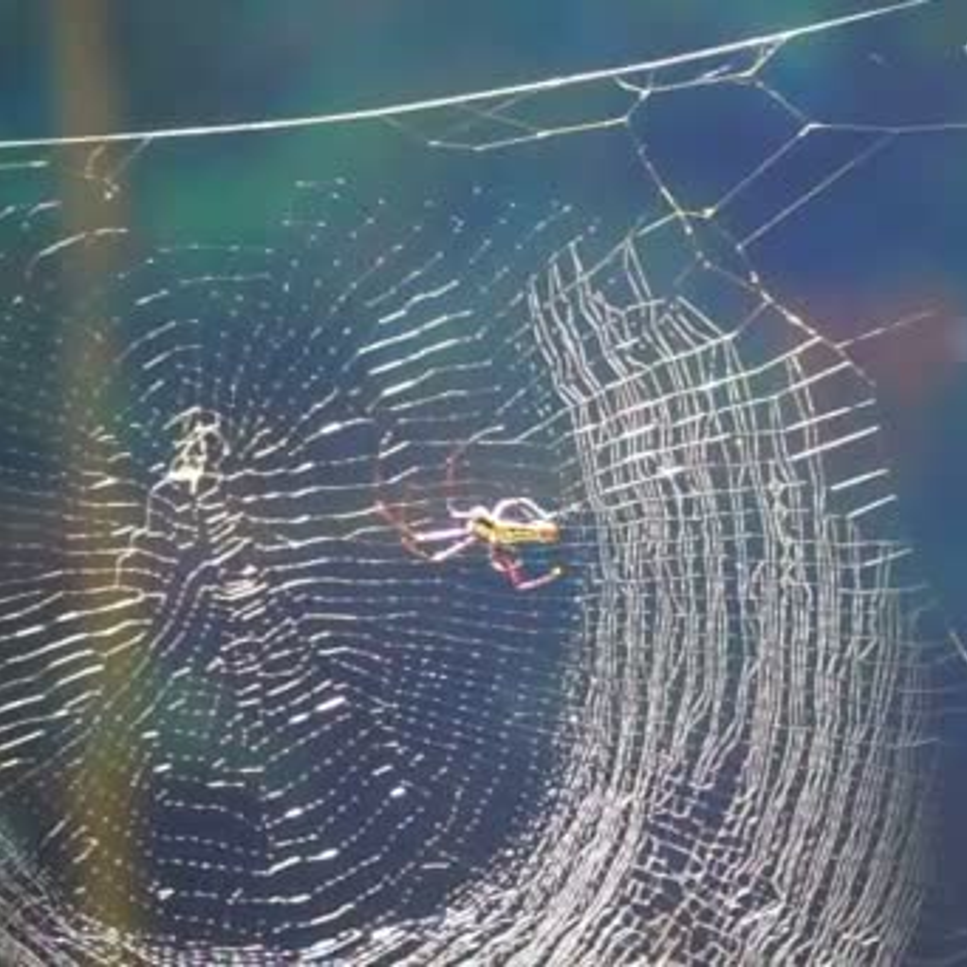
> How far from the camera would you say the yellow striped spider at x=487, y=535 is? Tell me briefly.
The yellow striped spider at x=487, y=535 lies at roughly 39.4 centimeters from the camera.
